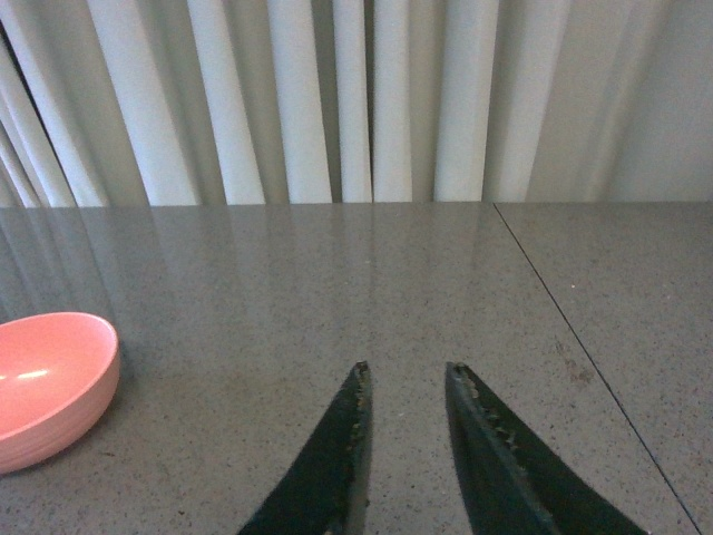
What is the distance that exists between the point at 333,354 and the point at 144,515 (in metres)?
0.180

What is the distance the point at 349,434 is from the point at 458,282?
428 mm

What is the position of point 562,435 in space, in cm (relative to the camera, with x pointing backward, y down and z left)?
(-31.2, 11.5, -14.5)

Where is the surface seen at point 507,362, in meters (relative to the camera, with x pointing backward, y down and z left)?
(-0.376, 0.076, -0.128)

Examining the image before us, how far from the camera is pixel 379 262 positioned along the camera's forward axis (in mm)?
527

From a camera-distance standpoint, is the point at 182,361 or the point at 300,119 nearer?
the point at 182,361

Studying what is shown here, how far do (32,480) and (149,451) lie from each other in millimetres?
72

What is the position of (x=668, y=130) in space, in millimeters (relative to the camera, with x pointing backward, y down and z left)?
(-649, -210, -461)

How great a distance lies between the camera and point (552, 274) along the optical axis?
0.495m

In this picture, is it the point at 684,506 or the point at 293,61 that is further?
the point at 293,61

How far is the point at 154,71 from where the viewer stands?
23.60 inches

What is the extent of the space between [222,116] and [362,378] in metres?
0.618

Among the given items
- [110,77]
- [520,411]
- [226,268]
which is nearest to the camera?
[520,411]

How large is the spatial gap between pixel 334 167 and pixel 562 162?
349 mm

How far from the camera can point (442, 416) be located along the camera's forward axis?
0.328 metres

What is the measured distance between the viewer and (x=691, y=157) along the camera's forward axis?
663 millimetres

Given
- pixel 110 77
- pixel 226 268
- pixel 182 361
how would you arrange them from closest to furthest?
pixel 182 361, pixel 226 268, pixel 110 77

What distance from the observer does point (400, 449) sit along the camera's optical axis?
30.4 cm

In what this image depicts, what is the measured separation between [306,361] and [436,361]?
11.1 cm

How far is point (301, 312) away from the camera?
17.49 inches

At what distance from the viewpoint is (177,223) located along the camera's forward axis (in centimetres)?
62.7

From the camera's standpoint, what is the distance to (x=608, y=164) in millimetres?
688

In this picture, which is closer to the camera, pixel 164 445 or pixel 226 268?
pixel 164 445
